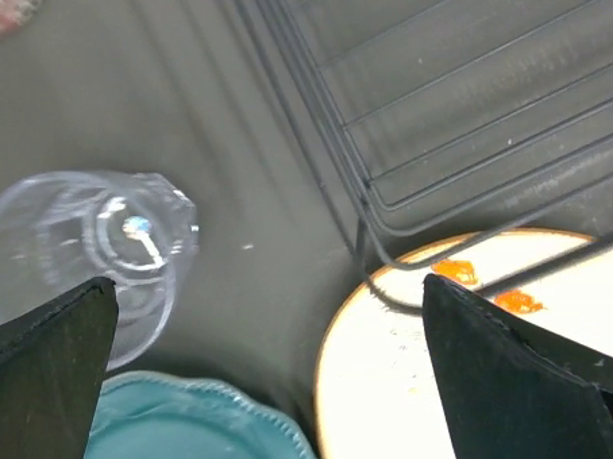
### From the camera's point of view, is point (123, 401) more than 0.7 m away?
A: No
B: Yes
A: No

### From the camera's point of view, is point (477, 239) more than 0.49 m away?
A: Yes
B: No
B: No

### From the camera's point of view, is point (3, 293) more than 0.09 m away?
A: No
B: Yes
B: Yes

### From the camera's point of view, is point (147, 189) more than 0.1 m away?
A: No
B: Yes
B: Yes

